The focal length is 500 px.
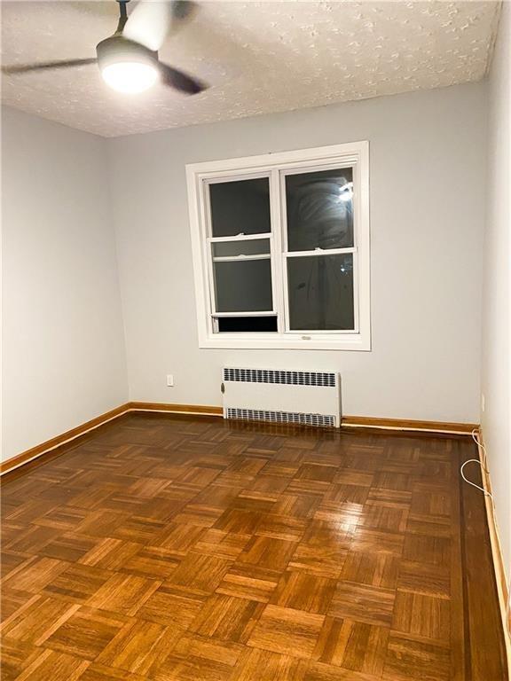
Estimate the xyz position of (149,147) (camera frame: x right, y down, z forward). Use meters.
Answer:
(-0.92, -1.67, 4.31)

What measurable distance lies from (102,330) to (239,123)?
2.10 meters

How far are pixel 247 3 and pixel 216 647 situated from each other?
8.57ft

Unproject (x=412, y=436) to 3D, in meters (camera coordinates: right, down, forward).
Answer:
(1.18, 0.73, 3.76)

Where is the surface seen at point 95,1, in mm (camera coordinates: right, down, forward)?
(-684, -1450, 2131)

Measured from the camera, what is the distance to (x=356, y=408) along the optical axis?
403 cm

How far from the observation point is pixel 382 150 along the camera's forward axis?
3664 mm

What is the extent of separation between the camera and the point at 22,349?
11.8 ft

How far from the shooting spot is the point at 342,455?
11.4 feet

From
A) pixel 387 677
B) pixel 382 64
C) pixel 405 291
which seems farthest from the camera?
pixel 405 291

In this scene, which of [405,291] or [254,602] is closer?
[254,602]

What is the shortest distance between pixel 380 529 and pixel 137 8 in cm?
262

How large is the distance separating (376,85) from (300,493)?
2.70 metres

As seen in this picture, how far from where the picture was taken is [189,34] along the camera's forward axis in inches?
96.2

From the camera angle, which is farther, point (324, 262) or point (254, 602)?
point (324, 262)

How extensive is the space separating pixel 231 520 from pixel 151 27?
2.38m

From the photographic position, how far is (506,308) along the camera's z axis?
200 centimetres

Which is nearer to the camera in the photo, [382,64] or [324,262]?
[382,64]

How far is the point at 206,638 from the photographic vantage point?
1.85 m

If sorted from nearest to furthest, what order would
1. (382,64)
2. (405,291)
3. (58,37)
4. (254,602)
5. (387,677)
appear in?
(387,677) → (254,602) → (58,37) → (382,64) → (405,291)

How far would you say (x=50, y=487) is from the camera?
322 centimetres

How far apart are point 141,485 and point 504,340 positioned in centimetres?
227

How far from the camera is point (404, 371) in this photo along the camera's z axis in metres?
3.84
